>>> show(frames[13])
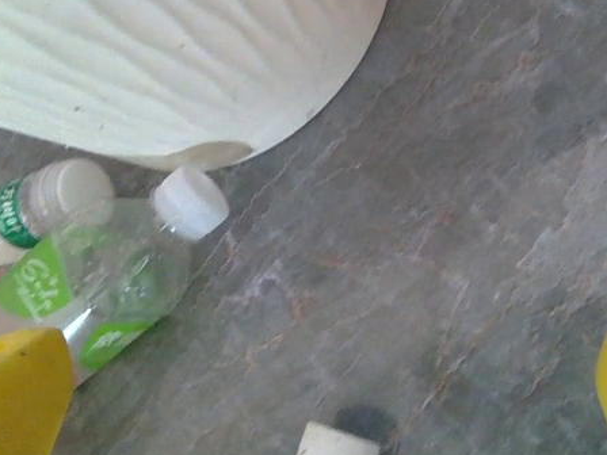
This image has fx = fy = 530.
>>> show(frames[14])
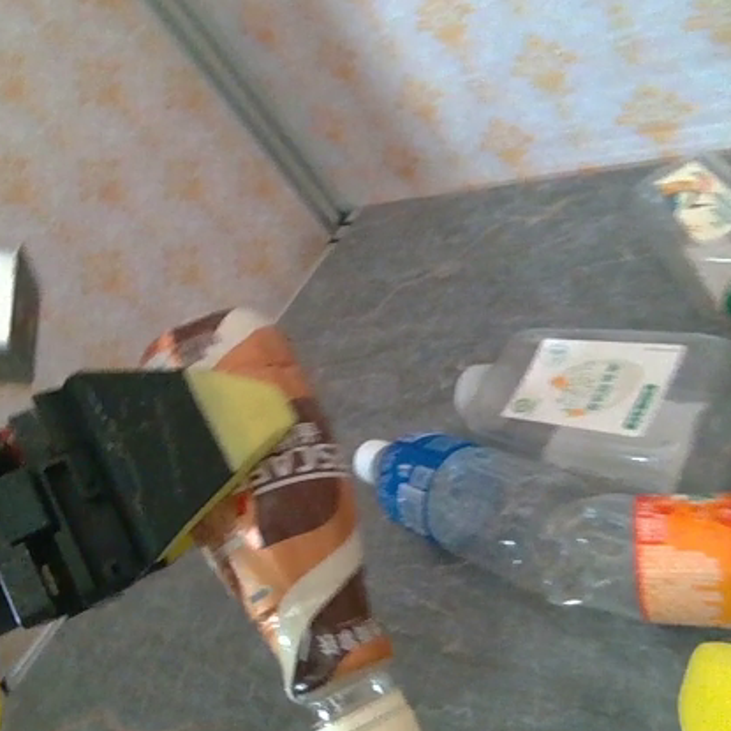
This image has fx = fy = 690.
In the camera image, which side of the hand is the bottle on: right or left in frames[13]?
left

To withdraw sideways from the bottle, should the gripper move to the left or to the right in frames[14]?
left

